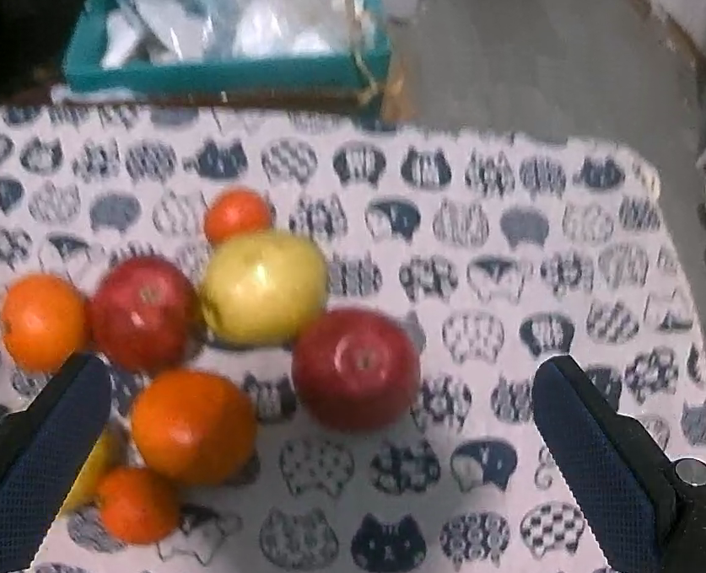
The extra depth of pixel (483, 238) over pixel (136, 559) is 136 millimetres.
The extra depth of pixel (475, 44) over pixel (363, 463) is 831 millimetres.
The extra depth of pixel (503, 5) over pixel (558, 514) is 964 millimetres.
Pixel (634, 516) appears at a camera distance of 70 millimetres.
